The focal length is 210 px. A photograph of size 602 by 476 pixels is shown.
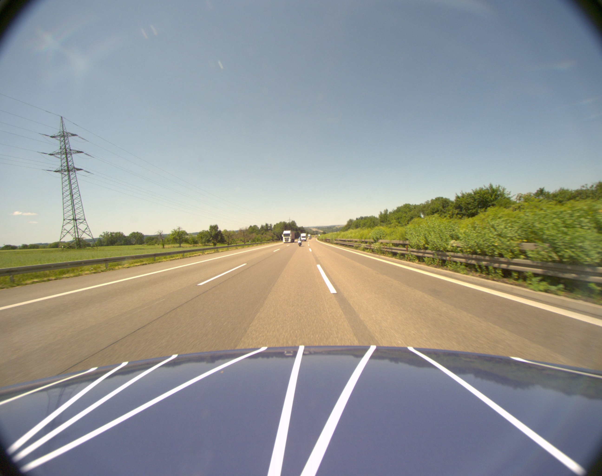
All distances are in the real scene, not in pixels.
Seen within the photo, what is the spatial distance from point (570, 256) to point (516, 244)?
1.68 meters

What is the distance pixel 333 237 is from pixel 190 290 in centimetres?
3561

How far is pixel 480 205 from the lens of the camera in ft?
125

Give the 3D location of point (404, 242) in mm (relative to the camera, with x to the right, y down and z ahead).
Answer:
(5811, 90, 11997)

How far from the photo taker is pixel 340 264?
40.3 feet

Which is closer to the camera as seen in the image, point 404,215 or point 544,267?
point 544,267

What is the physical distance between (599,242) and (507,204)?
41.0 meters

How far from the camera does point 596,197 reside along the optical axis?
22.8 m

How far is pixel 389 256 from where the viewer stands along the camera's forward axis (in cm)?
1421

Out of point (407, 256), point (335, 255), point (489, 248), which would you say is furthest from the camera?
point (335, 255)

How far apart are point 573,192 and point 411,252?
3097 cm

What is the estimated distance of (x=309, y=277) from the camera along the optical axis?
8.71m

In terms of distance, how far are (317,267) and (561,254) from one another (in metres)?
8.36

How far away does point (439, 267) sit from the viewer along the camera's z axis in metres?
8.79

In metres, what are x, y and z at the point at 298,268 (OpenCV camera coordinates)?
(-0.22, 1.53, 11.66)

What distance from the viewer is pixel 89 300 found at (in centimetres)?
638

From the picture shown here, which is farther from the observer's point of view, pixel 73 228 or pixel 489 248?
pixel 73 228

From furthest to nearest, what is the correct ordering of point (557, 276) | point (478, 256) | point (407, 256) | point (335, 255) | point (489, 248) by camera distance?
1. point (335, 255)
2. point (407, 256)
3. point (478, 256)
4. point (489, 248)
5. point (557, 276)

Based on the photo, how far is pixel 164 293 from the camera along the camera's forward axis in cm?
691

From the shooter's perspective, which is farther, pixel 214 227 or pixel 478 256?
pixel 214 227

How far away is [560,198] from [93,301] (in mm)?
44263

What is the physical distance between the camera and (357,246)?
70.6 ft

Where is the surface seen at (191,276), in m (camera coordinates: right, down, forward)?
(-5.21, 1.70, 9.95)
